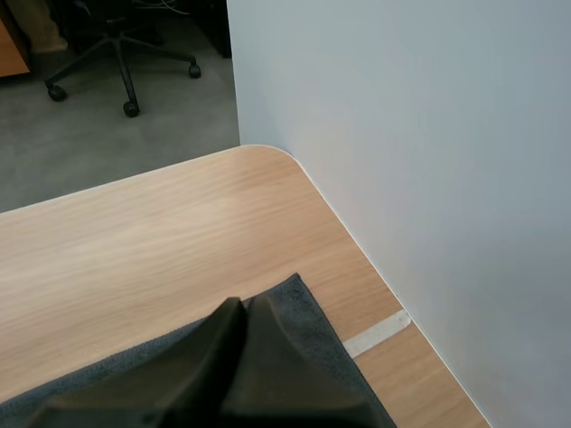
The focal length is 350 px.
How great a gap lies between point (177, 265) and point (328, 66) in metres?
0.181

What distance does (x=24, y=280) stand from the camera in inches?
9.95

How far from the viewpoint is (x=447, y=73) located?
6.06 inches

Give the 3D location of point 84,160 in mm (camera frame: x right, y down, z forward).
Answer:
(-746, -200, 1298)

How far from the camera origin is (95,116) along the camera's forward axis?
1.456 meters

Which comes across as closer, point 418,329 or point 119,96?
point 418,329

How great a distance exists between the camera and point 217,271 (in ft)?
0.869

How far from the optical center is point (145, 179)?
319 mm

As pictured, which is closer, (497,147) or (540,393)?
(497,147)

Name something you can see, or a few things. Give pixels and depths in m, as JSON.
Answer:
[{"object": "grey towel", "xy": [312, 327], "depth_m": 0.238}, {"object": "table", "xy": [177, 232], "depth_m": 0.285}]

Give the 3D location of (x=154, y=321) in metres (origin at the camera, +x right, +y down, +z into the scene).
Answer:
(-0.090, 0.074, 0.239)

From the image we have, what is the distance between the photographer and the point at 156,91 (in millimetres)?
1572

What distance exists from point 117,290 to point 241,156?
0.164 m

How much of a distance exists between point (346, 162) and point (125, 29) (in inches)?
65.58

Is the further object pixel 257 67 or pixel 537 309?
pixel 257 67

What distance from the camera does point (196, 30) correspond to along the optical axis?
1.941 meters

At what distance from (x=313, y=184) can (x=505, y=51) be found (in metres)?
0.207

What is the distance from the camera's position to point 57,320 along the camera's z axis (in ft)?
0.774
